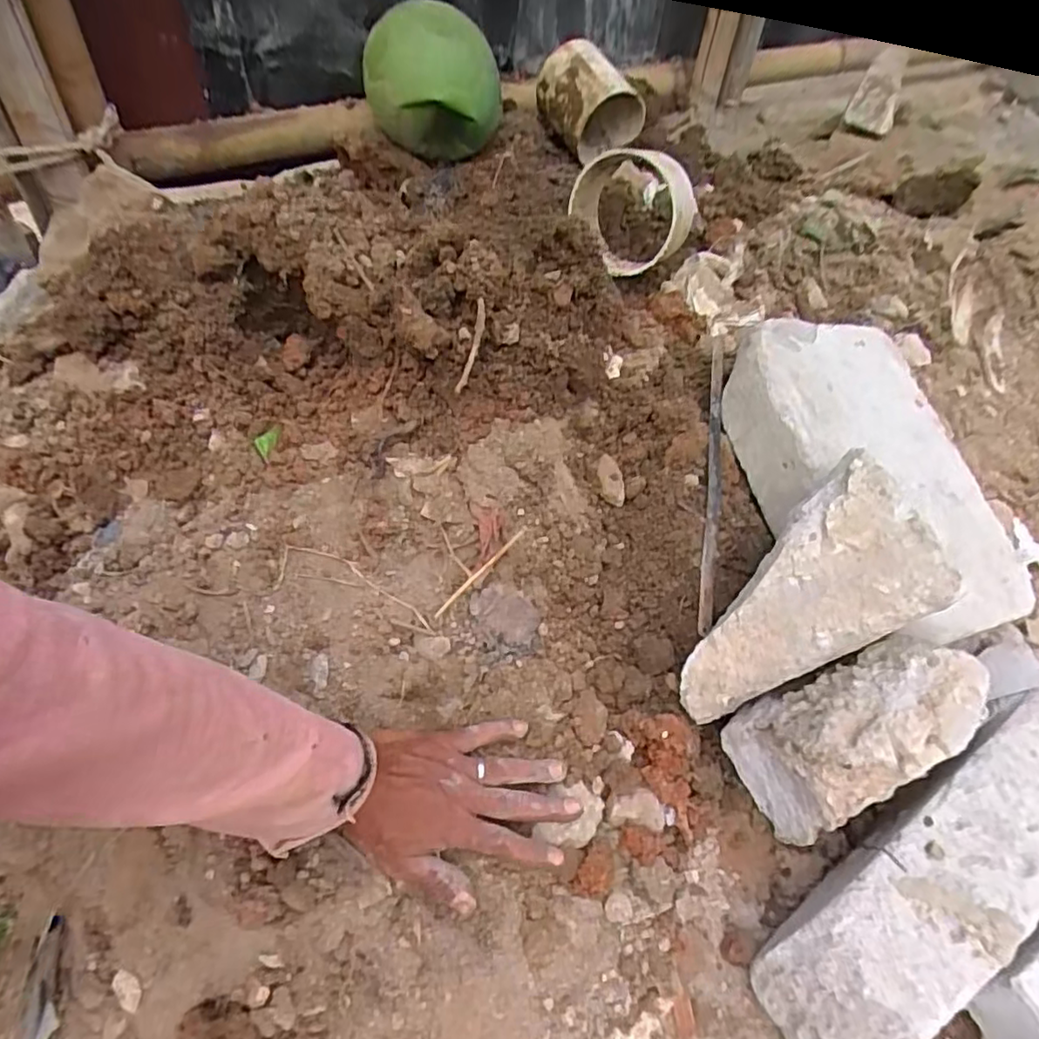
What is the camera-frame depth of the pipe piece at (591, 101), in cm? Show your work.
Edges: (547, 56), (629, 145)
Physical size parallel to the image plane ≈ 17.5 cm
Size in pixels = √((629 − 547)² + (145 − 56)²) = 121 px
Focal length ≈ 610 px
Distance from the camera = focal length × physical size ÷ size in pixels = 610 × 17.5 ÷ 121 = 88.2 cm
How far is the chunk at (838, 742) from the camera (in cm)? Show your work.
Edges: (750, 793), (975, 656)
Physical size parallel to the image plane ≈ 18.8 cm
Size in pixels = √((975 − 750)² + (793 − 656)²) = 263 px
Distance from the camera = focal length × physical size ÷ size in pixels = 610 × 18.8 ÷ 263 = 43.6 cm
